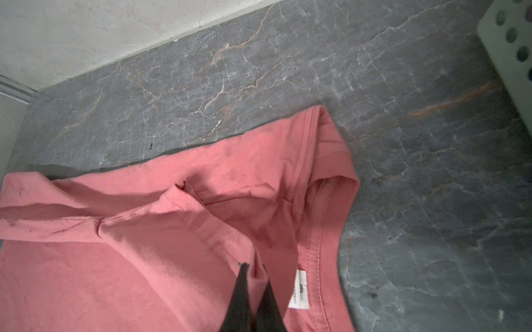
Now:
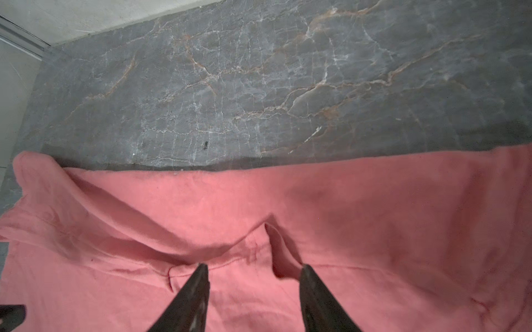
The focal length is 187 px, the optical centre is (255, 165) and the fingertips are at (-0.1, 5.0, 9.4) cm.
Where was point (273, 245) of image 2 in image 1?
[181, 194]
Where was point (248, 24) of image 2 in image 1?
[178, 59]
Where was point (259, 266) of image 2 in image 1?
[173, 208]
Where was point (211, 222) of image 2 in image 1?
[147, 191]
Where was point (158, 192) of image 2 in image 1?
[112, 180]
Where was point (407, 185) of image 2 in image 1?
[259, 144]
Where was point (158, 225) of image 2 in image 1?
[109, 201]
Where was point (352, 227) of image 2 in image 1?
[231, 173]
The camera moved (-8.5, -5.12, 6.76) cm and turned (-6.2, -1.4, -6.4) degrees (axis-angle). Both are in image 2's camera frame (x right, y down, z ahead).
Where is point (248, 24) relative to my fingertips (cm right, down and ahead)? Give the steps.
Same point in image 1: (178, 59)
Lens distortion: small
Without the rotation = (178, 59) rotated by (6.2, 1.4, 6.4) degrees = (192, 23)
Shift in x = 192 − 248 = -56 px
Pixels from centre = 192 − 255 = -63 px
Depth = (focal length × move right − pixels from centre × move ahead) / shift = (187 × (-8.5) − (-63) × 6.76) / (-56) = (-1589.5 − (-425.88)) / (-56) = -1163.62 / (-56) = 20.8 cm
Right of the camera ≈ -0.8 cm
Down from the camera ≈ -14.8 cm
Offset = (right, down, depth) − fingertips = (-0.8, -14.8, 20.8) − (-0.1, 5.0, 9.4) = (-0.7, -19.8, 11.4) cm
Between the fingers? no
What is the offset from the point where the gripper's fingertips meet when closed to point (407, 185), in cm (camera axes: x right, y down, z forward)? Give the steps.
Same point in image 1: (259, 144)
Lens distortion: small
Without the rotation = (259, 144) rotated by (6.2, 1.4, 6.4) degrees = (267, 124)
Shift in x = 267 − 407 = -140 px
Pixels from centre = 267 − 255 = 12 px
Depth = (focal length × move right − pixels from centre × move ahead) / shift = (187 × (-8.5) − 12 × 6.76) / (-140) = (-1589.5 − 81.12) / (-140) = -1670.62 / (-140) = 11.9 cm
Right of the camera = (x − centre x) × depth / focal length = (407 − 255) × 11.9 / 187 = 9.7 cm
Down from the camera = (y − centre y) × depth / focal length = (185 − 165) × 11.9 / 187 = 1.3 cm
Offset = (right, down, depth) − fingertips = (9.7, 1.3, 11.9) − (-0.1, 5.0, 9.4) = (9.8, -3.7, 2.5) cm
Between the fingers? no
